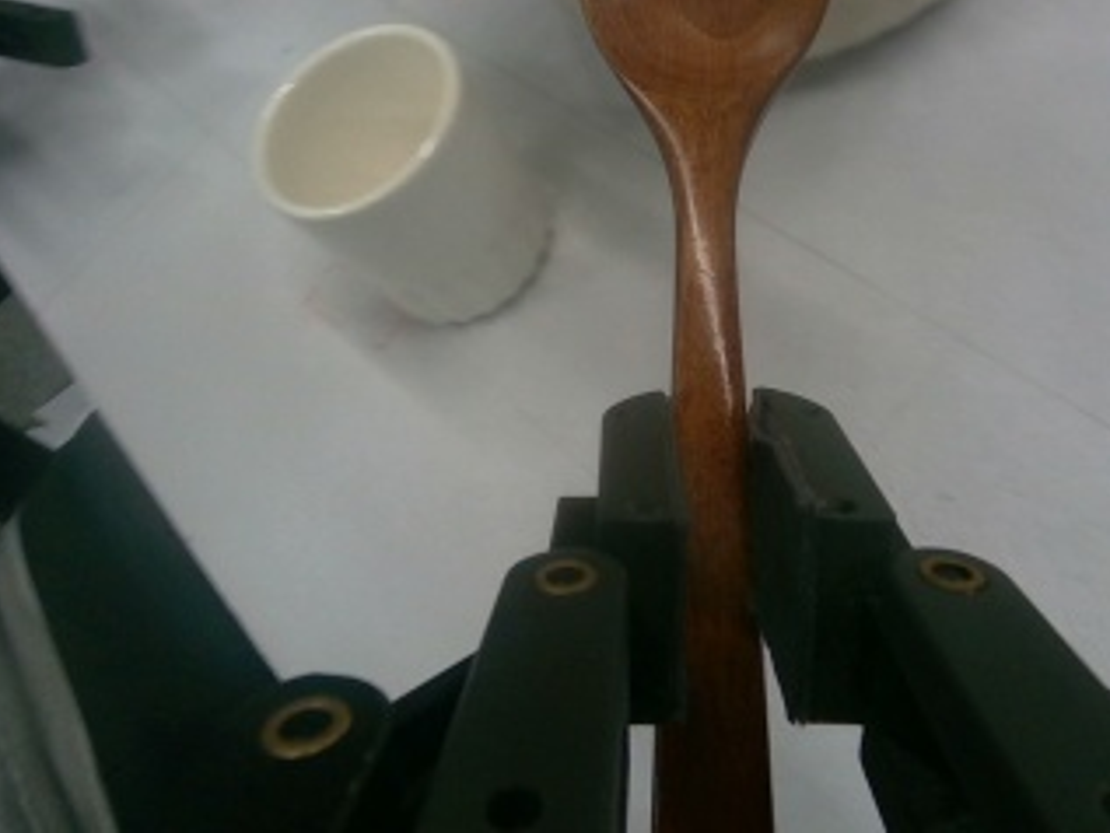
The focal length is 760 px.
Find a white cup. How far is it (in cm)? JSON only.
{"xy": [351, 103], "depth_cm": 22.6}
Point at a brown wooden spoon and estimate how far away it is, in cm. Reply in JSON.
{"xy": [702, 50], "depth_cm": 11.4}
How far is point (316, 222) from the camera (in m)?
0.193
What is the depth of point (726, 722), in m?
0.083
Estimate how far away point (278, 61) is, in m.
0.333
